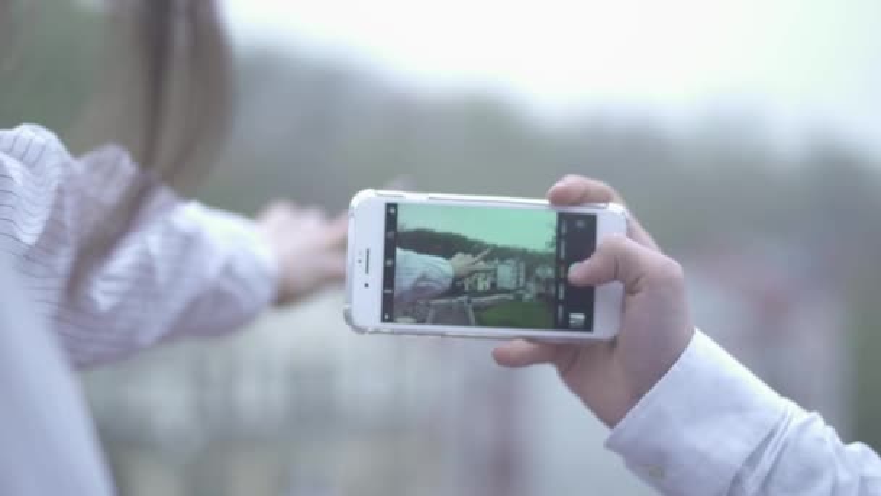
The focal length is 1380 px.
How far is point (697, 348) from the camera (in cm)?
67.0
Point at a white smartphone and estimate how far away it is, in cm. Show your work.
Position in the image: (478, 266)
Opposite edges: (348, 257), (620, 286)
Span in pixels = sqrt((620 - 348)^2 + (286 - 257)^2) = 274 px
Real span: about 14.0 cm
Depth = focal length * real span / span in pixels = 1380 * 14.0 / 274 = 70.5 cm
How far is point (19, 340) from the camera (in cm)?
48.1
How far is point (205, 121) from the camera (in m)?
0.85
